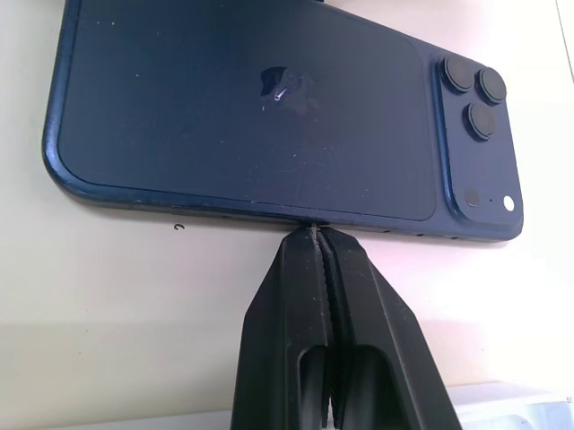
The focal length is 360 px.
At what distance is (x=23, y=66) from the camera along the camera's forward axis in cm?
9.5

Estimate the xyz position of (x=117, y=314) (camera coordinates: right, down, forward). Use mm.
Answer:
(-41, 25, 88)

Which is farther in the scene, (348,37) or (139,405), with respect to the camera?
(348,37)

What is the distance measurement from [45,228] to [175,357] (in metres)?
0.046

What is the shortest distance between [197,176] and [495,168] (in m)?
0.119

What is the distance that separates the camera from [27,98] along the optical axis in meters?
0.094

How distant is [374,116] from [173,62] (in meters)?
0.063

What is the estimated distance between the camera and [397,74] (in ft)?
0.409

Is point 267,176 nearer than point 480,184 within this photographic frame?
Yes

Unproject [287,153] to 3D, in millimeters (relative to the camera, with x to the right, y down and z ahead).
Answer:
(1, -17, 97)

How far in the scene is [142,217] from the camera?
0.308 feet

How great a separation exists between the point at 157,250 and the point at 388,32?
109 mm

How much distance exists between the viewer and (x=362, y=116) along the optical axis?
112mm

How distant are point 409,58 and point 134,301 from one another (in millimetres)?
122

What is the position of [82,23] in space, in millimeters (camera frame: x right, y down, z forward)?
(-49, -46, 85)

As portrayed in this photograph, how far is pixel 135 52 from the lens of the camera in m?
0.088

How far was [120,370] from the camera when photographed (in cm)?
8.2

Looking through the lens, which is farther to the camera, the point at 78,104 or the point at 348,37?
the point at 348,37

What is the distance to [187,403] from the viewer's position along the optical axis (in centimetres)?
8.3

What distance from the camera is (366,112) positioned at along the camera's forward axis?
0.113 m

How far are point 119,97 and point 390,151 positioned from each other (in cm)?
8.0
